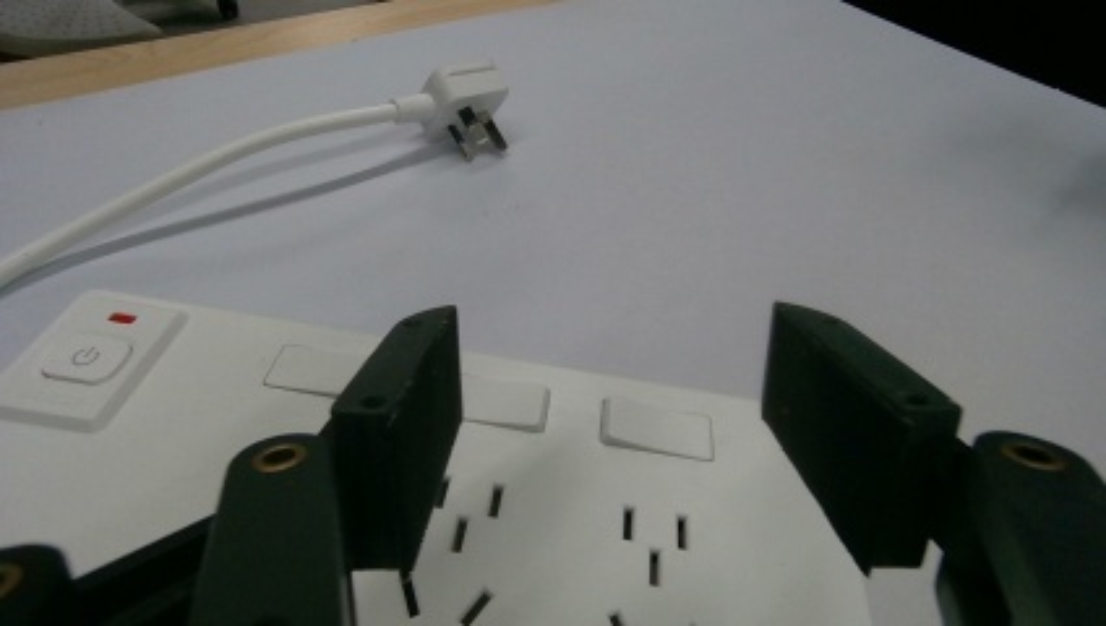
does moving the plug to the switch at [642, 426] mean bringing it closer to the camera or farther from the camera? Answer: closer
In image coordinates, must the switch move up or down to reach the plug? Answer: up
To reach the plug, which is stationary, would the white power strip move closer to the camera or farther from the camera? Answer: farther
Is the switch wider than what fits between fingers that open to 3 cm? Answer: Nope
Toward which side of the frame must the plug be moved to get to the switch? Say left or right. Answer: right
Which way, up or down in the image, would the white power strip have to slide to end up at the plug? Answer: up
